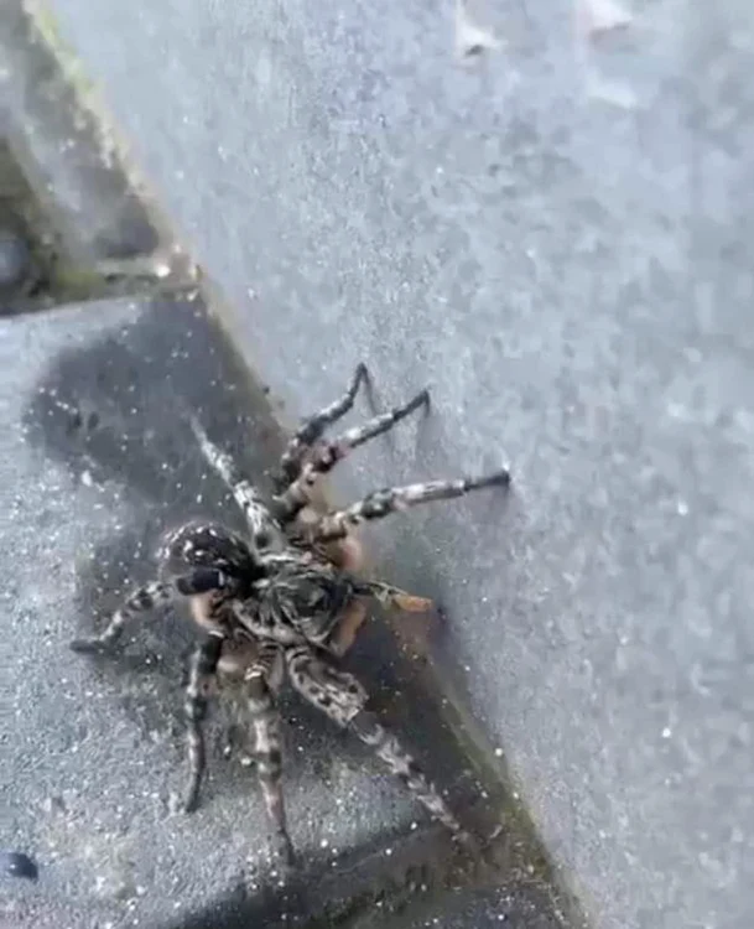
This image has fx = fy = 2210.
Estimate the distance between the camera and the large hairy spider. [centimeters] 28.8
Under 70 cm from the camera, the point at (x=58, y=647)? Yep.
Depth to the point at (x=458, y=40), please. [centimeters] 23.4
How far does the point at (x=332, y=332) lie from the point of view of this shot, in centimeters? 29.5
What's the 3D distance the point at (x=58, y=647) to the large hairy spider at (x=286, y=602), in centimeters? 3.2
